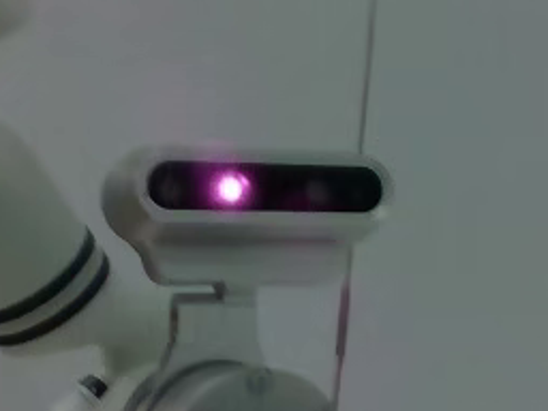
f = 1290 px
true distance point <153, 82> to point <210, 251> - 30.3 cm
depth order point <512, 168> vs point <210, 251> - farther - Point <512, 168>
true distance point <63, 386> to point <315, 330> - 15.2 cm
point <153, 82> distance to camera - 74.8 cm
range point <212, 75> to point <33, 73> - 10.1 cm
